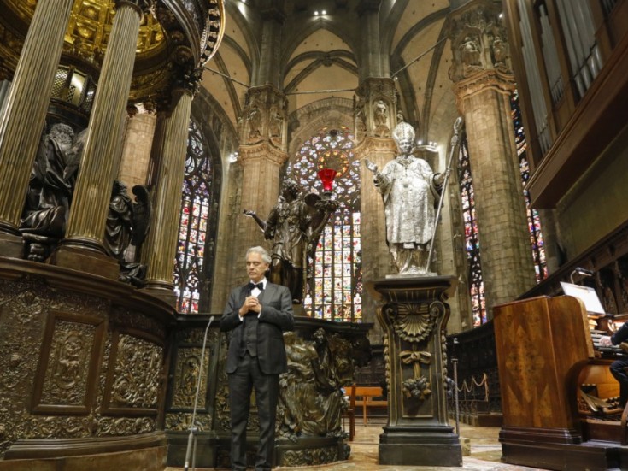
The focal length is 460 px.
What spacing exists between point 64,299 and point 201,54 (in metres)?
4.10

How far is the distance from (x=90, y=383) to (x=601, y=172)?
6.71 meters

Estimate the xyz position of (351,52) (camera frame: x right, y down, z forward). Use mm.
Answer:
(1539, -7332, 18373)

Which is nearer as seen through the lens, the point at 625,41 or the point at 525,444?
the point at 525,444

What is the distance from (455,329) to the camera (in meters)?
14.6

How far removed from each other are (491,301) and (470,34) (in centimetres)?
737

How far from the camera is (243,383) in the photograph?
9.15 feet

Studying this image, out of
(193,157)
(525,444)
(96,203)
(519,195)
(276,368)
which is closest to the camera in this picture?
(276,368)

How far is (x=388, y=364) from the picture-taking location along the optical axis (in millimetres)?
3825

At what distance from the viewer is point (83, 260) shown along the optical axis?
360 cm

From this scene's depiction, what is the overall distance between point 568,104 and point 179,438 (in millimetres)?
6232

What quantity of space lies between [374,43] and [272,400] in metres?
15.9

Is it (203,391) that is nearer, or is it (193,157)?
(203,391)

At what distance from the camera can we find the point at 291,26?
704 inches

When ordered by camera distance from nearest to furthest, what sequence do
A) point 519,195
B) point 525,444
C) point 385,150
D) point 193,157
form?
point 525,444
point 519,195
point 385,150
point 193,157

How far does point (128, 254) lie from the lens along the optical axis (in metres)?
5.07

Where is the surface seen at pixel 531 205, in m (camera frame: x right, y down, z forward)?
(3.74, -0.51, 7.61)

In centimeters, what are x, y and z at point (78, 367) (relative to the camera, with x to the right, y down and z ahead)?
(-157, 88, 321)

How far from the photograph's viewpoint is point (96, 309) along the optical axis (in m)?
3.38

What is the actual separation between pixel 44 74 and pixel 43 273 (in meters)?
1.74

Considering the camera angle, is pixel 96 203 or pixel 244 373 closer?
pixel 244 373

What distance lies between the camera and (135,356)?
12.1 ft

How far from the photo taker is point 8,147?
11.7 ft
